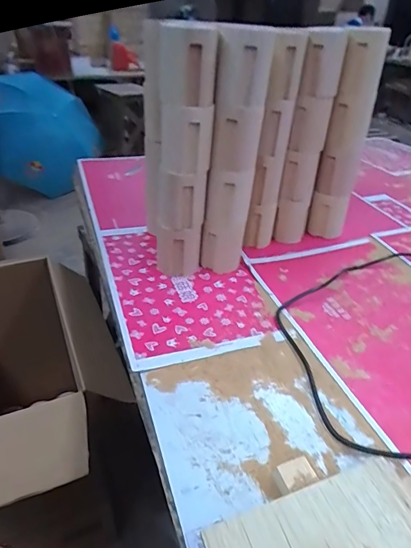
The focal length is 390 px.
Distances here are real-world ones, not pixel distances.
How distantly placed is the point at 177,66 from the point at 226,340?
0.41 meters

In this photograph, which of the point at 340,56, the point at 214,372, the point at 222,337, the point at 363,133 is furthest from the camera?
the point at 363,133

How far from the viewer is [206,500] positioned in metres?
0.40

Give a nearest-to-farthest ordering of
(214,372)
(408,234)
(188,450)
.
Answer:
(188,450)
(214,372)
(408,234)

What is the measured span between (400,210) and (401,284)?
14.53 inches

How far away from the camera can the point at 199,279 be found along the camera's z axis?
0.72 metres

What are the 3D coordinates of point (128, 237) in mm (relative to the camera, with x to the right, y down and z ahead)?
(-166, -79, 844)

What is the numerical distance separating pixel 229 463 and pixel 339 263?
0.48 meters

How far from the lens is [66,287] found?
101.3cm

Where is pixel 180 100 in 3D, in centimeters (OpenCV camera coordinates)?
(-3.8, -26.5, 59.5)

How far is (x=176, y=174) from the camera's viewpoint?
0.62m

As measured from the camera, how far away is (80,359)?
106.1 cm

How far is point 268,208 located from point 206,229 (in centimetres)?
17.2

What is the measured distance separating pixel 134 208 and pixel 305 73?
0.77m

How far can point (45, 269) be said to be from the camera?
986 mm

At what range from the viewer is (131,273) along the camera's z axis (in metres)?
0.73

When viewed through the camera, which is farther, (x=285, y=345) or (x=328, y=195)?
(x=328, y=195)

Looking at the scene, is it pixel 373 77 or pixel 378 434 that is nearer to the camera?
pixel 378 434

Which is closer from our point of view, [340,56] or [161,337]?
[161,337]

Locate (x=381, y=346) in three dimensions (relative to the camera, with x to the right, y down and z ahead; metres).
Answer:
(0.275, 0.113, 0.607)

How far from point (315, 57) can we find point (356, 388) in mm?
563

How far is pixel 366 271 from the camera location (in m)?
0.77

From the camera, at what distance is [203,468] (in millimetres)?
430
